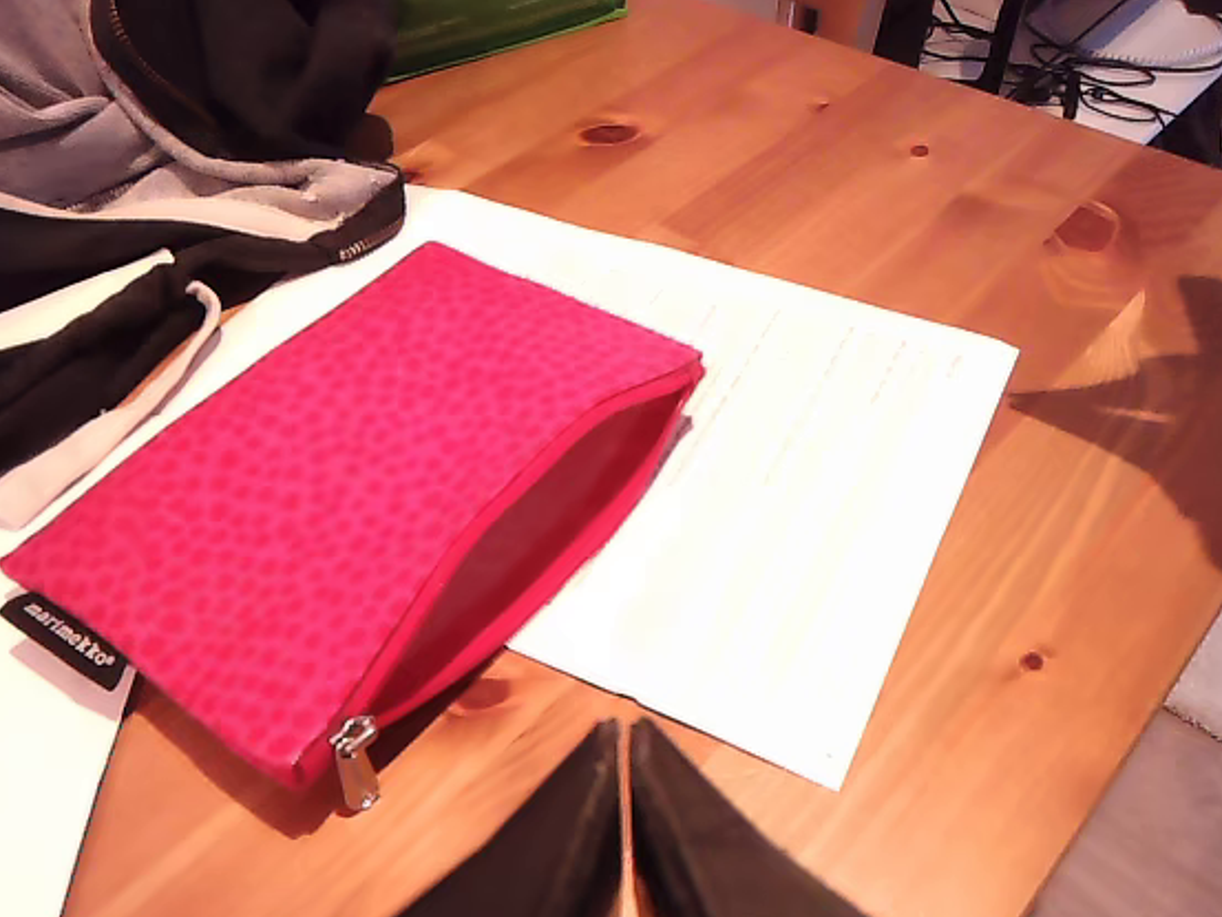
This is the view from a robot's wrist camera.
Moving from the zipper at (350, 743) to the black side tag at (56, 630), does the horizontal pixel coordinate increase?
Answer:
No.
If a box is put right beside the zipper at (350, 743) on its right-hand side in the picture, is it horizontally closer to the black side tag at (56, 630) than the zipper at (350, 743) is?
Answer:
No.
